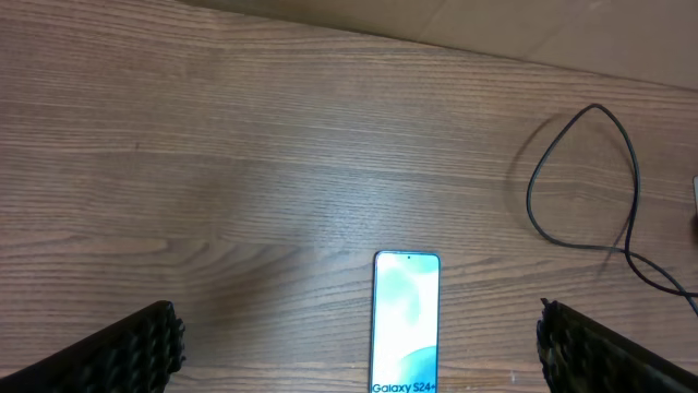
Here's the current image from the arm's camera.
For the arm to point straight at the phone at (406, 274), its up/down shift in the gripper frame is 17.6 cm down.
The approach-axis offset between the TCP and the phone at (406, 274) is 24.3 cm.
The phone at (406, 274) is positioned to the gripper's right.
